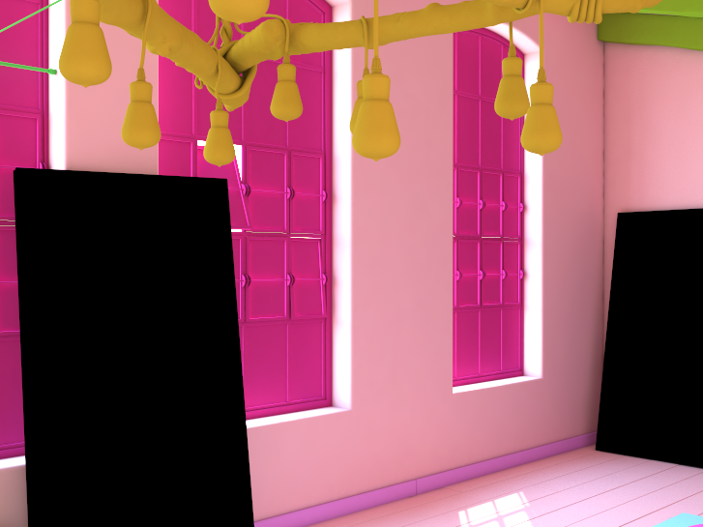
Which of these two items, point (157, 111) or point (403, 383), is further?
point (403, 383)

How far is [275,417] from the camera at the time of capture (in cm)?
563

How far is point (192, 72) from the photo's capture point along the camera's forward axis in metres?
2.69

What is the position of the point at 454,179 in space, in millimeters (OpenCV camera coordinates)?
(849, -689, 7013)

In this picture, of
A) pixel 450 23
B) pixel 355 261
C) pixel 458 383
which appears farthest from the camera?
pixel 458 383

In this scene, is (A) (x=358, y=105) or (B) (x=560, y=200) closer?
(A) (x=358, y=105)

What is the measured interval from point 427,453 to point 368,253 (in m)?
1.63

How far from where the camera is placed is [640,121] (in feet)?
26.1

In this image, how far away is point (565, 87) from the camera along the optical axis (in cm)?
775

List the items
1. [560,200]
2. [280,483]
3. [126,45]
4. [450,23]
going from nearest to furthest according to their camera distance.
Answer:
1. [450,23]
2. [126,45]
3. [280,483]
4. [560,200]

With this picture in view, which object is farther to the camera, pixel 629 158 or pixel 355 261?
pixel 629 158

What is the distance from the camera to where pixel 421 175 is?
21.0 feet

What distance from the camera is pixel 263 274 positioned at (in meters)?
5.66

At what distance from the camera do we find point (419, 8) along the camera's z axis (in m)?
6.38

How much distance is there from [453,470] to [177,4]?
3.93m

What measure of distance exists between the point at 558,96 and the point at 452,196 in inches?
70.3

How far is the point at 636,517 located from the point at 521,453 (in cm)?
160

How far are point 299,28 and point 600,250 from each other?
6060 mm

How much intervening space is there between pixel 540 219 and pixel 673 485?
2.46m

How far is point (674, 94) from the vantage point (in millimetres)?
7713

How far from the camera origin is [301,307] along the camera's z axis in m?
5.86

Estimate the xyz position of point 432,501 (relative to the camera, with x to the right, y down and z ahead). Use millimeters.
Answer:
(587, 1717, 6165)

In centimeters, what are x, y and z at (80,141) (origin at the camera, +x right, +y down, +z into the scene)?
(-142, -64, 455)
